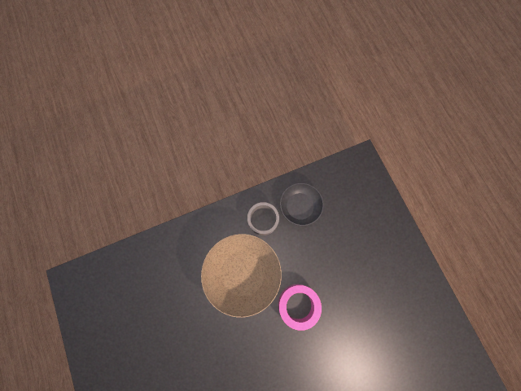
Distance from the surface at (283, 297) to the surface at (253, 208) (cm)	26.2
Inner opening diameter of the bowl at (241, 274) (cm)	20.9
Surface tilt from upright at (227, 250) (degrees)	35
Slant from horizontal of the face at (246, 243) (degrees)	59
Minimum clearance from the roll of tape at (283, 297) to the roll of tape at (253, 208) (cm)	16.1
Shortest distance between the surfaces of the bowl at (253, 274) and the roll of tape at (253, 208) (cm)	2.4
